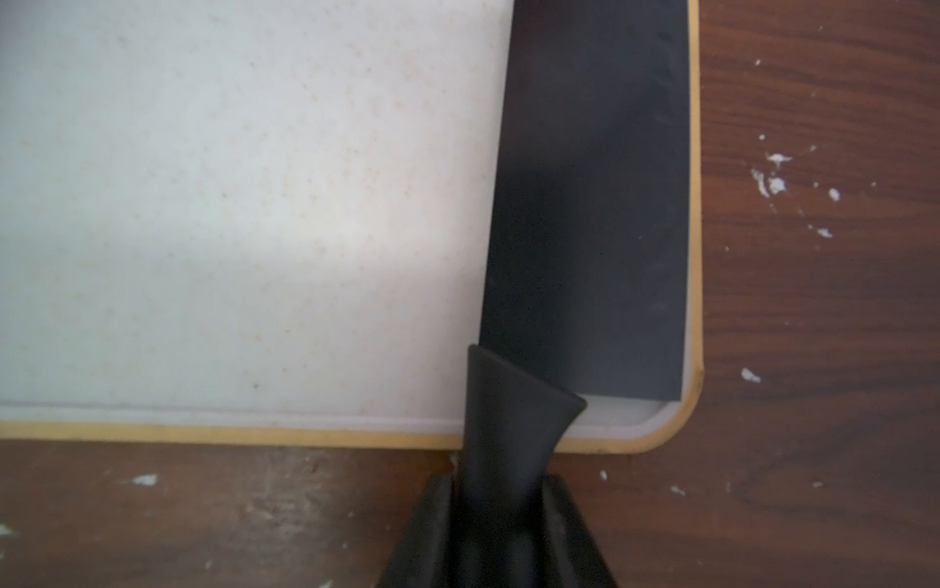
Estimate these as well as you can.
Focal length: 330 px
In the gripper's camera frame: up or down to point at the knife at pixel column 589, row 203?
Answer: up
Distance and direction, both horizontal and vertical, from the gripper's aim to the cutting board at pixel column 229, row 203 in cm? Roughly is fine.
Answer: 8 to the left; 7 up
How far must the jaws travel forward to reach the level of the knife at pixel column 589, row 203 in cm? Roughly is fine. Leave out the unit.
Answer: 5
